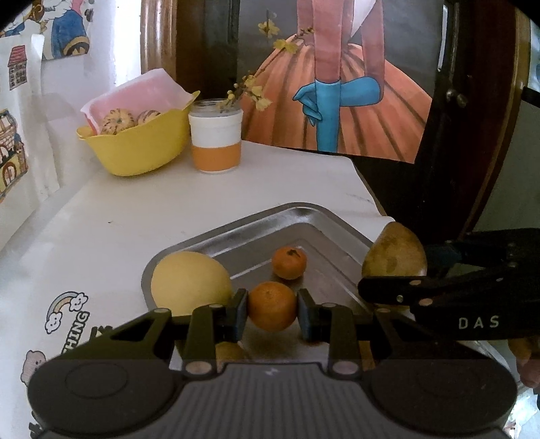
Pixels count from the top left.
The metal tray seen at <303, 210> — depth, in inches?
10.8 inches.
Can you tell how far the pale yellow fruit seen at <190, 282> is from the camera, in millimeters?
153 millimeters.
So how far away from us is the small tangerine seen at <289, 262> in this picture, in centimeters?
20.3 centimeters.
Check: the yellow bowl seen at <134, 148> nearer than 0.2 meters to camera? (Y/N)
N.
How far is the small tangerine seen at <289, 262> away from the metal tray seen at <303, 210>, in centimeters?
9.0 centimeters.
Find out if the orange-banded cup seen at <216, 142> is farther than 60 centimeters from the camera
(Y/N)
N.
